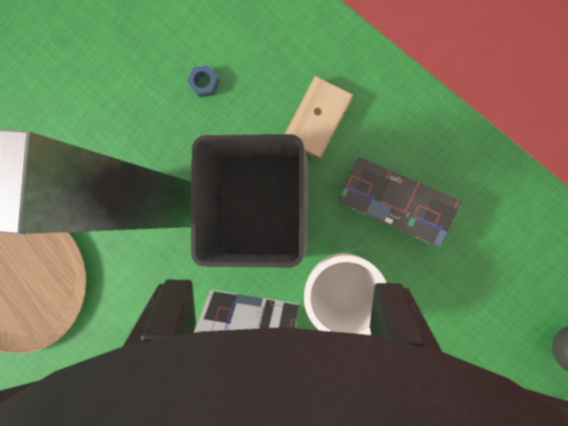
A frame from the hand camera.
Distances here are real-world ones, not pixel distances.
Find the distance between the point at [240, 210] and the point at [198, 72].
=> 13.7 cm
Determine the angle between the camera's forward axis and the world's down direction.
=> 5 degrees
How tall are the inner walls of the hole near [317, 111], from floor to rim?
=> 0.7 cm
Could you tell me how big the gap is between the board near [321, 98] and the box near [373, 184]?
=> 3.0 cm
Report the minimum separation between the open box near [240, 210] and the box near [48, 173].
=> 1.6 cm
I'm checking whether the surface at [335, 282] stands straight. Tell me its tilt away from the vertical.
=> 90 degrees
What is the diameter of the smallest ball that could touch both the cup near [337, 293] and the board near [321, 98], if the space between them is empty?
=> 8.9 cm
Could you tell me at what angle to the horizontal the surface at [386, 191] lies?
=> 0 degrees
